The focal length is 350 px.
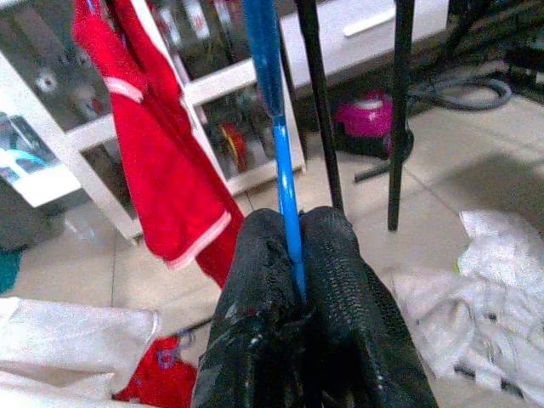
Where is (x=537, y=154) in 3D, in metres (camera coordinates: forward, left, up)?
(1.090, -0.845, 0.143)

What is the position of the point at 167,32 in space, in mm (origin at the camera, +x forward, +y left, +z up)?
(951, 292, 463)

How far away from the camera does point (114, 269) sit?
46.31 inches

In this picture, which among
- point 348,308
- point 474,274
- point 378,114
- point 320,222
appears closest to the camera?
point 348,308

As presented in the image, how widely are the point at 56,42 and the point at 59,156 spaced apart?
31.2cm

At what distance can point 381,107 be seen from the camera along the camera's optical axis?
1.183 m

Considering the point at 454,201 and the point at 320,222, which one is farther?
the point at 454,201

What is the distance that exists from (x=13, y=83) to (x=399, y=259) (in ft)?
3.638

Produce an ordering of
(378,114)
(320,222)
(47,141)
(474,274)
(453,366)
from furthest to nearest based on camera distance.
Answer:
(378,114), (47,141), (474,274), (453,366), (320,222)

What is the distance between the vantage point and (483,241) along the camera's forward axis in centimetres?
88.8

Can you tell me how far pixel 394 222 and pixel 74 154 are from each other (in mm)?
962

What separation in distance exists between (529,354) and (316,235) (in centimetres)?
83.8

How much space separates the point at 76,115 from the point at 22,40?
211mm

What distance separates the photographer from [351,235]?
8.0 centimetres

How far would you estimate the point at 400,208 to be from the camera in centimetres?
106.9

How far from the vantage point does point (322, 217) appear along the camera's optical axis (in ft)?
0.274

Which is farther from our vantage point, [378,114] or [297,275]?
[378,114]

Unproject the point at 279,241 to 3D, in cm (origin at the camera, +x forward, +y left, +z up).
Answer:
(7.5, -0.1, -0.9)

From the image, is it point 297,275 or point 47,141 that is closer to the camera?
point 297,275

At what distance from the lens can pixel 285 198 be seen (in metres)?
0.082

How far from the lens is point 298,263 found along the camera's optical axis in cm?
7.2

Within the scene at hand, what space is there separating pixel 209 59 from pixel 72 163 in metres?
0.516

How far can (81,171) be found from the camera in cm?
104.8
